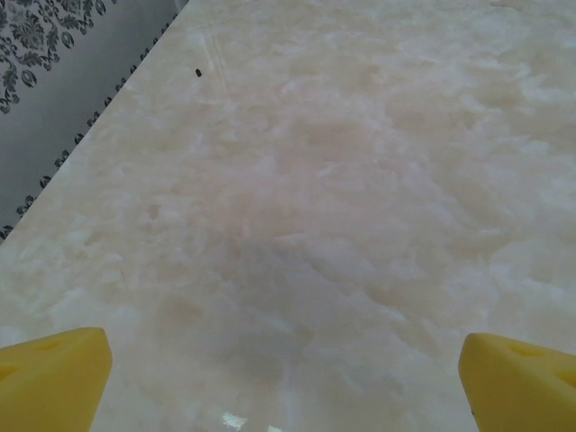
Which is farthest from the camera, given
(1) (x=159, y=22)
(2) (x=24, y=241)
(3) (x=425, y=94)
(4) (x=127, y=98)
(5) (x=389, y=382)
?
(1) (x=159, y=22)

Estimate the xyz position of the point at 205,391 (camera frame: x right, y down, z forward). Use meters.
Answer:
(-0.044, 0.098, 0.200)

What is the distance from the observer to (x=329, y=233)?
0.244m

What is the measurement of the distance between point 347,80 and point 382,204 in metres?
0.140

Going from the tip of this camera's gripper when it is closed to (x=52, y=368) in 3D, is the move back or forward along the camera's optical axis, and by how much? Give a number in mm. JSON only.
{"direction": "back", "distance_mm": 21}

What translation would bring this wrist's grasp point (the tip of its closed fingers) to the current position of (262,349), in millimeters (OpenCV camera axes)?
(-13, 43, 115)

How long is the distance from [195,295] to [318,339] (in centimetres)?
8.4

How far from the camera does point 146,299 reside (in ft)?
0.771

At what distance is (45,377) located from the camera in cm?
7.1

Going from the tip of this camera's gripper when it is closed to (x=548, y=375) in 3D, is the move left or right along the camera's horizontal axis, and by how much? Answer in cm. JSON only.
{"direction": "right", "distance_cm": 5.0}

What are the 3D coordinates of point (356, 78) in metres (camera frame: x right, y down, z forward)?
(0.069, -0.129, 0.325)

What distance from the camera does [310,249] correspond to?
24.0 cm

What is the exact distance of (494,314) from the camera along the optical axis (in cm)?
20.3

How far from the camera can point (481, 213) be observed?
0.237 meters

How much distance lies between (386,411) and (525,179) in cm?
18.5

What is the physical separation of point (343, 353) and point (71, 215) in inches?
9.17

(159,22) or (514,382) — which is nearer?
(514,382)

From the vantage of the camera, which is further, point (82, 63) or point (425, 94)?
point (82, 63)

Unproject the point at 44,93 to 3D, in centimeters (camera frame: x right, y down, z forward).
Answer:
(-22.3, -11.8, 32.8)

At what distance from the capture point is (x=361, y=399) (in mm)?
189

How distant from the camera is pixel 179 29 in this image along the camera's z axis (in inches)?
16.15

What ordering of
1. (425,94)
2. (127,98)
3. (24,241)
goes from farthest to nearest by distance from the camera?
(127,98) → (425,94) → (24,241)

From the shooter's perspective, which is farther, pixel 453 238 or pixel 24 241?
pixel 24 241

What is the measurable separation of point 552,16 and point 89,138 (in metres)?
0.455

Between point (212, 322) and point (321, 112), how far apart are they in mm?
196

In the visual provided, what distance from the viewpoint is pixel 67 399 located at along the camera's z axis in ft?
0.255

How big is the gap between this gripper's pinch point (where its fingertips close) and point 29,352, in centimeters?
5.9
